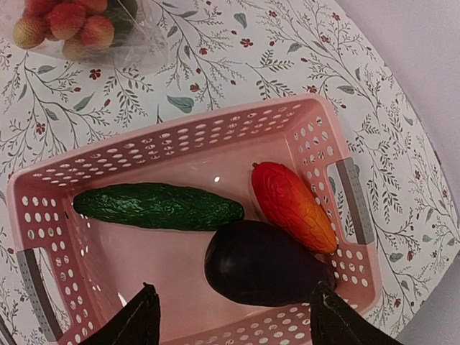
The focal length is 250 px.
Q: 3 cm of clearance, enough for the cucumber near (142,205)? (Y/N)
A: N
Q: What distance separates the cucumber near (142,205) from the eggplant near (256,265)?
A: 11.0 cm
